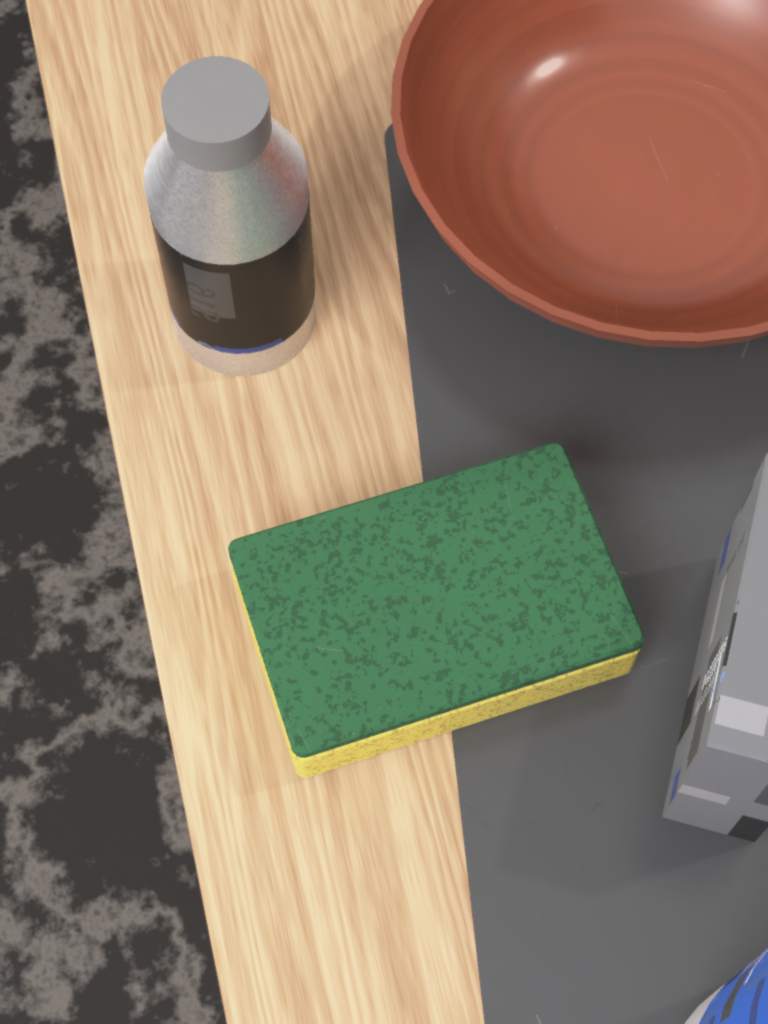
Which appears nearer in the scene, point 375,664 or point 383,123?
point 375,664

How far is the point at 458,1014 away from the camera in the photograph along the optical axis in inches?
18.42

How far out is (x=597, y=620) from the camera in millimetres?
487

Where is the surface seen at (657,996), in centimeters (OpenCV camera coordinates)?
(7.7, 13.7, 47.0)

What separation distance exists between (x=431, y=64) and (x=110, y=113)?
0.119m

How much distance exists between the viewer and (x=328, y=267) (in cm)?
57.1

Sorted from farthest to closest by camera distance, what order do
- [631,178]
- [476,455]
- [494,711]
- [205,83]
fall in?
1. [631,178]
2. [476,455]
3. [494,711]
4. [205,83]

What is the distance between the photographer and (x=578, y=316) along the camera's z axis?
0.510 meters

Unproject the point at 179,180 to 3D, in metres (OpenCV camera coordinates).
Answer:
(-0.058, -0.094, 0.473)

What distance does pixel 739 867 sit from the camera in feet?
1.591

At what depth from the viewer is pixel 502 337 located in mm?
559

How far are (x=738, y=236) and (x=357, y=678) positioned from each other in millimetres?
213

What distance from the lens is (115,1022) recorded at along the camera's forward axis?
1.347 metres

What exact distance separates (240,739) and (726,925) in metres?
0.152

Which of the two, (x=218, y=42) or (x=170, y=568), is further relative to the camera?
(x=218, y=42)

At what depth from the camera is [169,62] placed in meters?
0.607

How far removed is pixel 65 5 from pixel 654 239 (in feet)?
0.776
